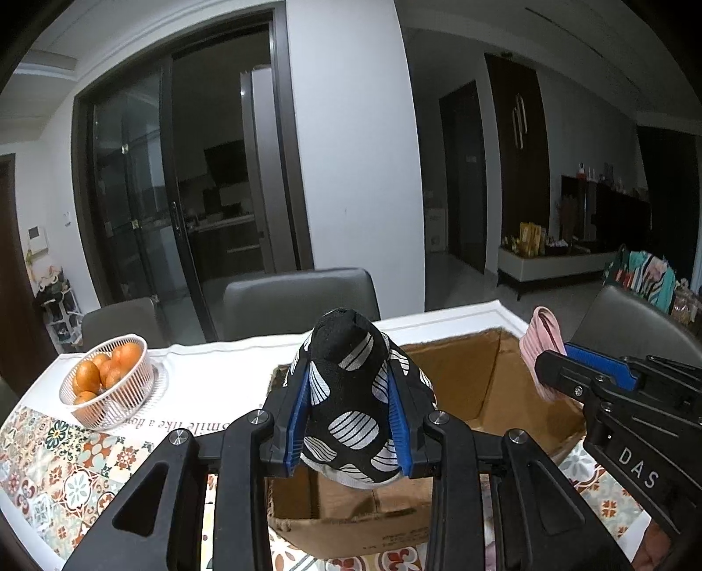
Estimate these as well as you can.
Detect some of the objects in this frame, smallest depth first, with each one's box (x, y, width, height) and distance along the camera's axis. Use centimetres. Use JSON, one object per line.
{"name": "brown cardboard box", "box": [268, 329, 316, 230], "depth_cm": 26.7}
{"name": "orange fruit", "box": [119, 342, 23, 30], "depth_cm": 40.4}
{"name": "dark gray chair", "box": [223, 268, 157, 72], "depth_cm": 59.7}

